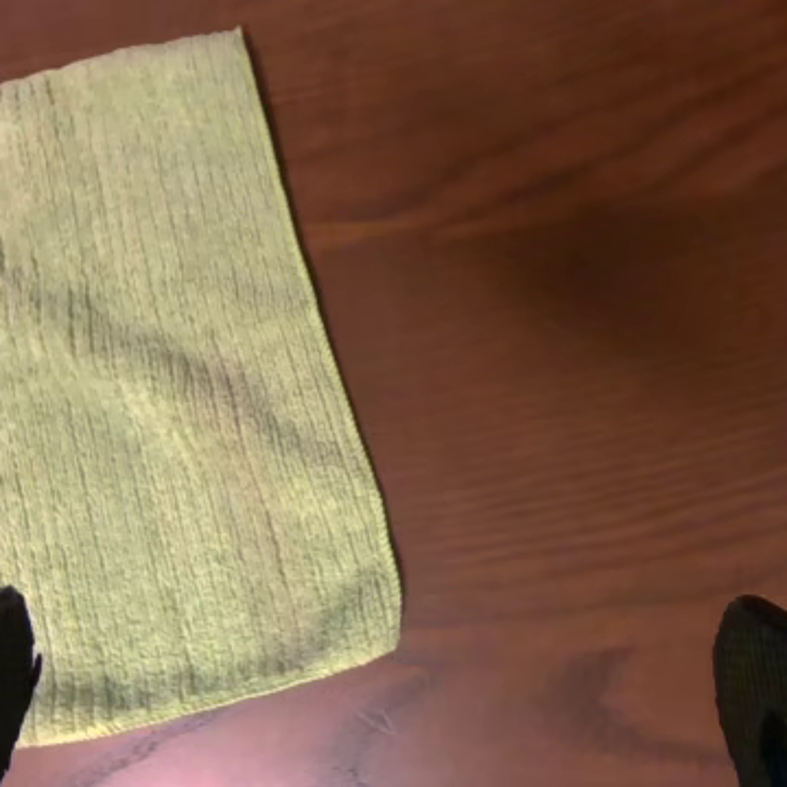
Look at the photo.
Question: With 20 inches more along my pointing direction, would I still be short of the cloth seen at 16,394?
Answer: no

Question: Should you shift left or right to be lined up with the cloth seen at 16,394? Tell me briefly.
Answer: I'm going with left.

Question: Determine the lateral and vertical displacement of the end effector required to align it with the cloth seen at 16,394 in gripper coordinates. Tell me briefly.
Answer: You'd move 6.2 inches left and 2.4 inches down.

